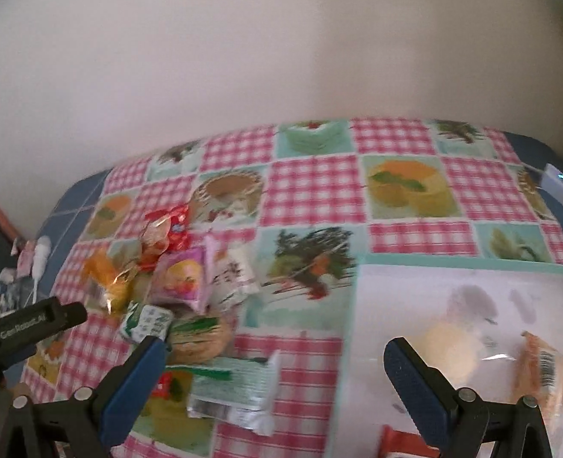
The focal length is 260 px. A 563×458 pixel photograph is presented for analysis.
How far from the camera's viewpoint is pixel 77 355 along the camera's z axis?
0.23 meters

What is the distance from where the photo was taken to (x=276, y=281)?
250 mm

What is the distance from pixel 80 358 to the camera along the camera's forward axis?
0.23 metres

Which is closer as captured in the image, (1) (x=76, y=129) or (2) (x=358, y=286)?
(2) (x=358, y=286)

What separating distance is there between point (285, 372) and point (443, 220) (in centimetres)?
22.7

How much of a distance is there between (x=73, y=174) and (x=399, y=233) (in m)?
0.84

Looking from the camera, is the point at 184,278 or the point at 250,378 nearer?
the point at 250,378

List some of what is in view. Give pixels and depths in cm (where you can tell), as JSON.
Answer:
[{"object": "pale round pastry", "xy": [448, 344], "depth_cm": 13.4}, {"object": "silver-green packet", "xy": [238, 387], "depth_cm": 16.1}, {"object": "orange packet", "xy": [542, 366]}]

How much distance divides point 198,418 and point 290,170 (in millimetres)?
315

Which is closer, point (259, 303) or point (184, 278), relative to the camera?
point (184, 278)

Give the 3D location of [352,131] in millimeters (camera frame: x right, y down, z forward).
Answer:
(109, -152, 376)

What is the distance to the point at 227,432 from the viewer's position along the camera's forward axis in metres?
0.16

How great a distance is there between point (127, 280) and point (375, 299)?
260 mm

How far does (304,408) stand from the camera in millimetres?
165

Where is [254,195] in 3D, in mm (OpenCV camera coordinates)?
(-35, -44, 342)

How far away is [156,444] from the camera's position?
0.505ft

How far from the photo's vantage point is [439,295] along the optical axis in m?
0.20

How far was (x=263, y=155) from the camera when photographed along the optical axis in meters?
0.39
